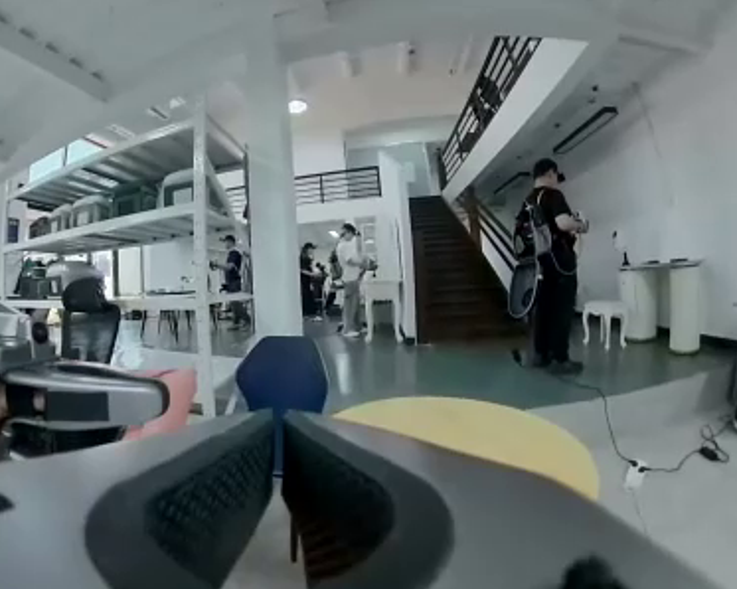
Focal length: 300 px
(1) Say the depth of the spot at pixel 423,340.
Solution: 356 centimetres
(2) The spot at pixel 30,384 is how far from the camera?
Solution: 10 centimetres
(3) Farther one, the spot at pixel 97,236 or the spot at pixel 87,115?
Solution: the spot at pixel 87,115
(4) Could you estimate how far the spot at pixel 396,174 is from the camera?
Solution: 348 centimetres
